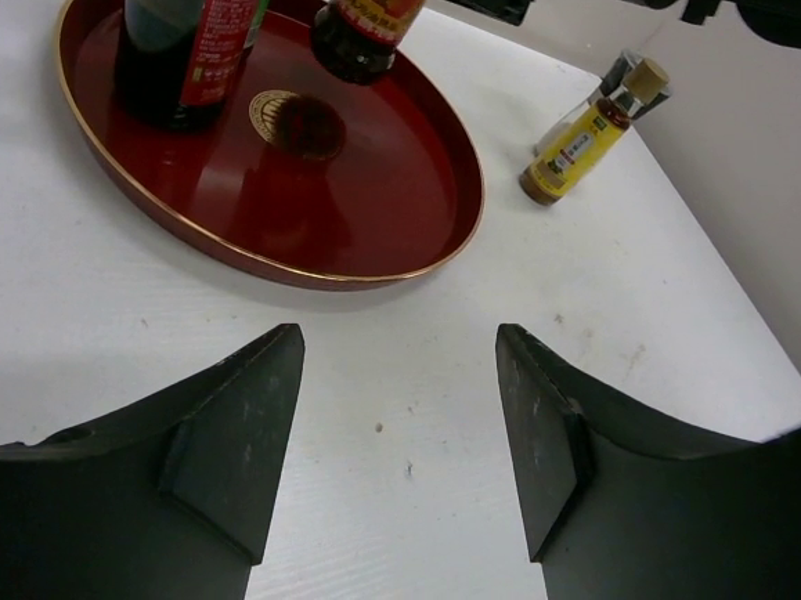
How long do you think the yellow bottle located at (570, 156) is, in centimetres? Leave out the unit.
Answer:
15.2
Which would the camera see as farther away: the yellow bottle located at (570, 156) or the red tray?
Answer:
yellow bottle
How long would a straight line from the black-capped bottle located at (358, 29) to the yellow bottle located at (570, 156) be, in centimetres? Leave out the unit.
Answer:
22.1
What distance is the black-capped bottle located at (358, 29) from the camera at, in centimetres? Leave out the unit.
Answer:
36.5
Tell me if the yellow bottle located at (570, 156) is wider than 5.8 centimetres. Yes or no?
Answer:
no
